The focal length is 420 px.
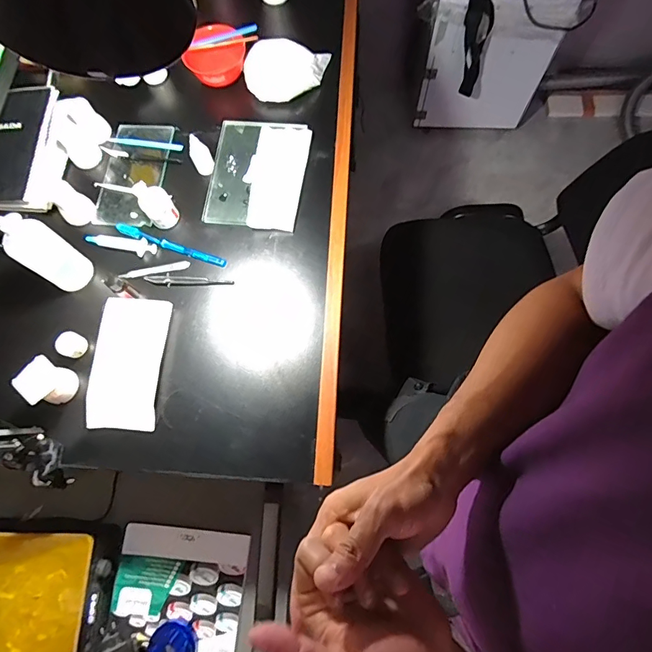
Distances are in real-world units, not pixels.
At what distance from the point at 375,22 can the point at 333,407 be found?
1281 millimetres

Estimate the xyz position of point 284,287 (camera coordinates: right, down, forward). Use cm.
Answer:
(-6.5, -5.9, 65.8)

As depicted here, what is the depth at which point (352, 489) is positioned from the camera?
1.071 ft

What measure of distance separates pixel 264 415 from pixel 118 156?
51.0 centimetres

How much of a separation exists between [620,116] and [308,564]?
1956 mm

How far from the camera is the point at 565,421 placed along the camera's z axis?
290mm

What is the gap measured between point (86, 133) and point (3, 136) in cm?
12.7

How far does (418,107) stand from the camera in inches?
61.06

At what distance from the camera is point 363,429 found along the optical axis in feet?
4.350

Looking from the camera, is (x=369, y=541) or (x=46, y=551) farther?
(x=46, y=551)

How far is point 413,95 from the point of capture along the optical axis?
59.48 inches

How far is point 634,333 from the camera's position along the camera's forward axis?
25.2cm

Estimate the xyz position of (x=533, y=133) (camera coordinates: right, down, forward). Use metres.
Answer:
(0.776, -0.723, 1.589)

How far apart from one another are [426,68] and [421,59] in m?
0.036

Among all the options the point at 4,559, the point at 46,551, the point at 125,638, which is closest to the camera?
the point at 4,559

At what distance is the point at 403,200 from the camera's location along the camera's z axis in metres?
1.771

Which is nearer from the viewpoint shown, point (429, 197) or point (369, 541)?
point (369, 541)

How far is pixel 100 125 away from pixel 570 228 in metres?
1.015

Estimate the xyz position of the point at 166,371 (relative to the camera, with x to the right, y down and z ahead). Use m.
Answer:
(-0.233, 0.065, 0.617)

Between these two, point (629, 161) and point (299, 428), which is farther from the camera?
point (629, 161)

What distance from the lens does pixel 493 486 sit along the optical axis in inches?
13.88

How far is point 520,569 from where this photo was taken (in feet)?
1.004

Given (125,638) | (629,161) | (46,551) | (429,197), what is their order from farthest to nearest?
(429,197)
(629,161)
(125,638)
(46,551)
